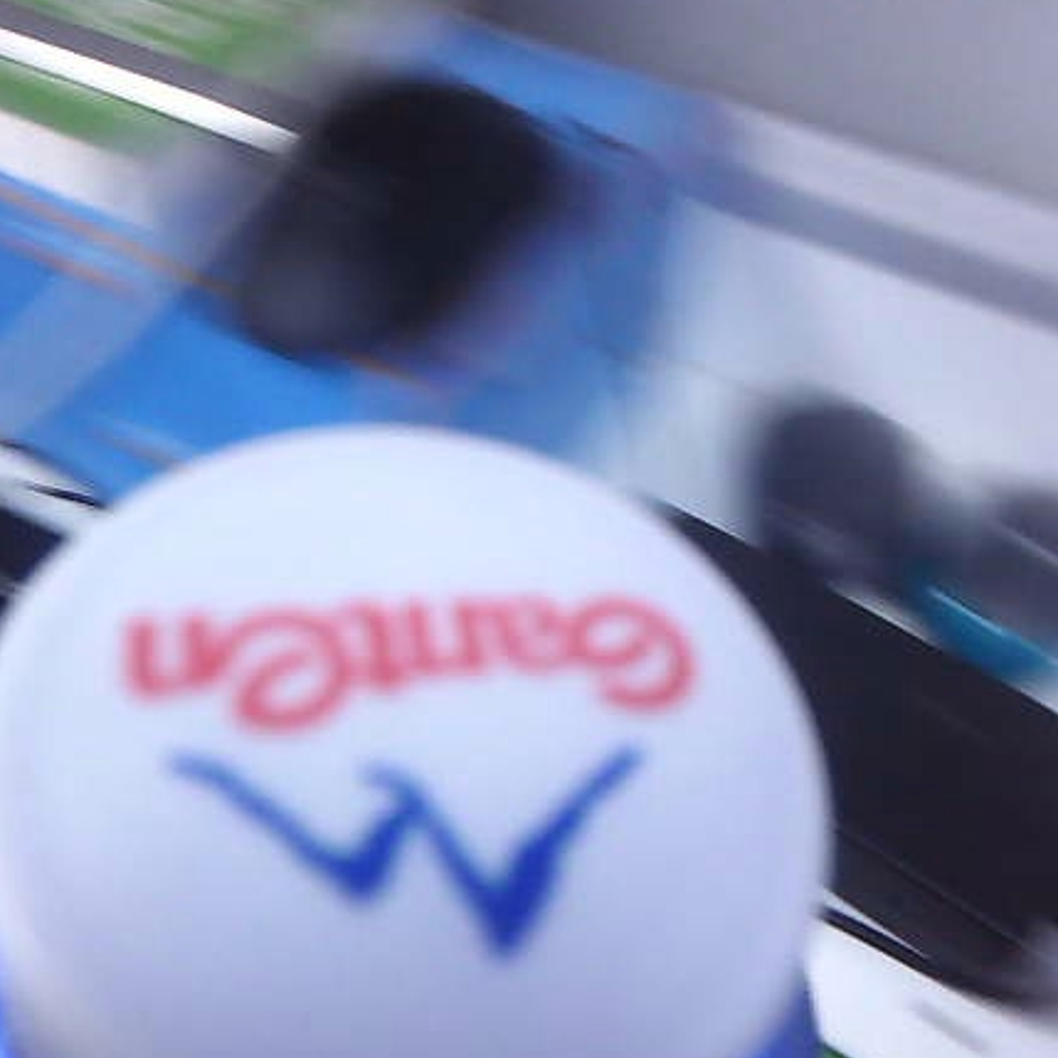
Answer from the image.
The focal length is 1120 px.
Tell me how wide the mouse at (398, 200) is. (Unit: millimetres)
Roughly 60 millimetres

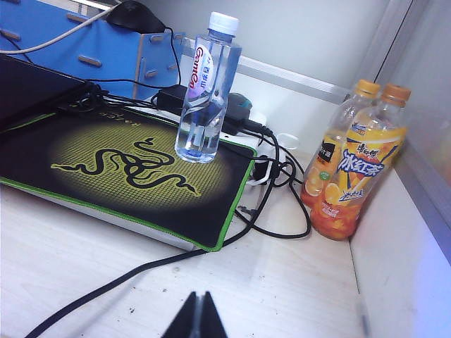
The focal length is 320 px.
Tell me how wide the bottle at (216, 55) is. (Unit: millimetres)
Roughly 49 millimetres

